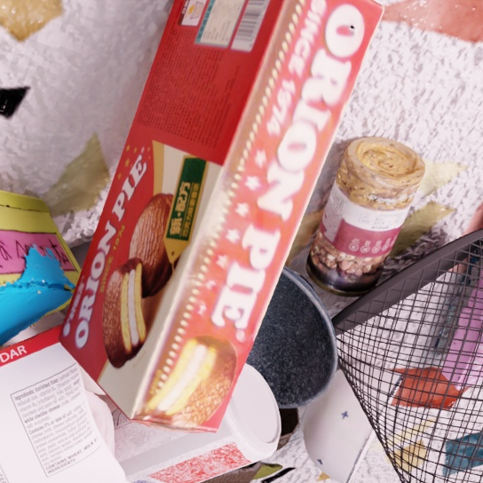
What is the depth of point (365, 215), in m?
0.56
